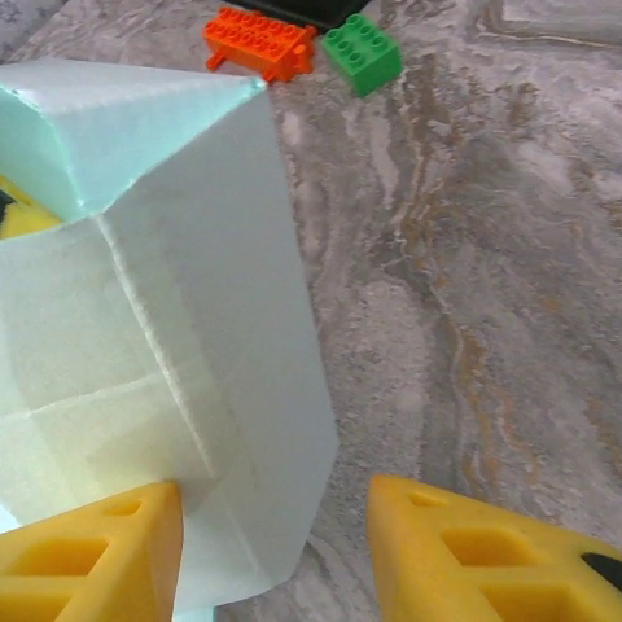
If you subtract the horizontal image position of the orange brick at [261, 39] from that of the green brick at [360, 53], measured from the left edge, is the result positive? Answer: Yes
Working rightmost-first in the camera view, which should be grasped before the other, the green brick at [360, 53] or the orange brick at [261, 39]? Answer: The green brick
